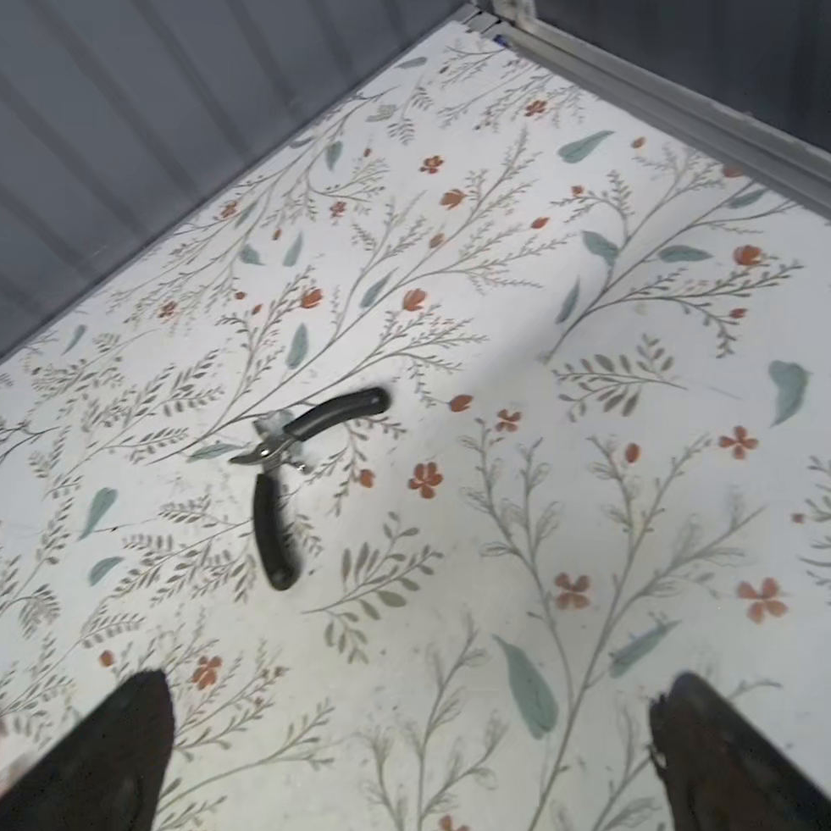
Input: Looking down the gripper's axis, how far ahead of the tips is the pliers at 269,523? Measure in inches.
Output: 6.1 in ahead.
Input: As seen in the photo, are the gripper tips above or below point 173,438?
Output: The gripper tips appear below point 173,438 in the photo.
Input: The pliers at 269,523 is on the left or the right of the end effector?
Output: Going by the photo, left.
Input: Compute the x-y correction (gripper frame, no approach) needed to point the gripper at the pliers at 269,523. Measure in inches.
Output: Move 2.7 in left and 3.6 in down.
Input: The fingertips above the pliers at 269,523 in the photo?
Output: No.
